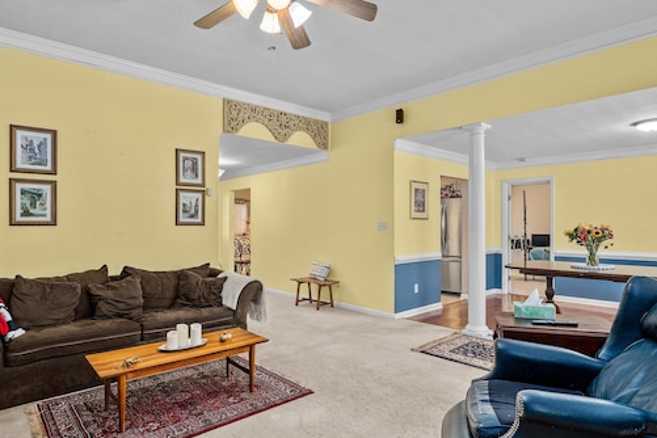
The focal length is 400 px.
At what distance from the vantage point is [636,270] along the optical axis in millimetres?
4380

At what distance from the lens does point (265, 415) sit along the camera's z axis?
2635 millimetres

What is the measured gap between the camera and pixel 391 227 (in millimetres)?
5373

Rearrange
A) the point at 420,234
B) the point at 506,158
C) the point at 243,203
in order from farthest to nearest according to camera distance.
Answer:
the point at 243,203 > the point at 506,158 > the point at 420,234

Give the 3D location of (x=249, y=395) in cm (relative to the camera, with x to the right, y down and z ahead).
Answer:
(-57, 129, 292)

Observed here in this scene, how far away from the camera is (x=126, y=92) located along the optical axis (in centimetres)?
421

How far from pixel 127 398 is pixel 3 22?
126 inches

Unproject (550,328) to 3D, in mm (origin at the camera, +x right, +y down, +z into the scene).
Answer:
(1405, 694, 2531)

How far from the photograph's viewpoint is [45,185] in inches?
147

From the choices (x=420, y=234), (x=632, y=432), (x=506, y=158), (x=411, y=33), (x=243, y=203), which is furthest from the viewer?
(x=243, y=203)

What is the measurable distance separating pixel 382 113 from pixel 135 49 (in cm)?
301

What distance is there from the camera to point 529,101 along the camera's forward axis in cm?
401

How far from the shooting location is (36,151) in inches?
145

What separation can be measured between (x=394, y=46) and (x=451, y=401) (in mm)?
3068

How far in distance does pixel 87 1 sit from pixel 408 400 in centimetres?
379

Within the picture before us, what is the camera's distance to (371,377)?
10.9 ft

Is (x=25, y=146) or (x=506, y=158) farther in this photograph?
(x=506, y=158)

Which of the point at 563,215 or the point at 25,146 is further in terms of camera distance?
the point at 563,215

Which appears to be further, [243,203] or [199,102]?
[243,203]

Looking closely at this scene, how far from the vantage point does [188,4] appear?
3.10m

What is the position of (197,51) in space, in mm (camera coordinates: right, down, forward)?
(-1260, -1607, 3907)

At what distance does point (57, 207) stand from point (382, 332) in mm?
3584

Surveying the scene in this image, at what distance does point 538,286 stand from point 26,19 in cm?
946
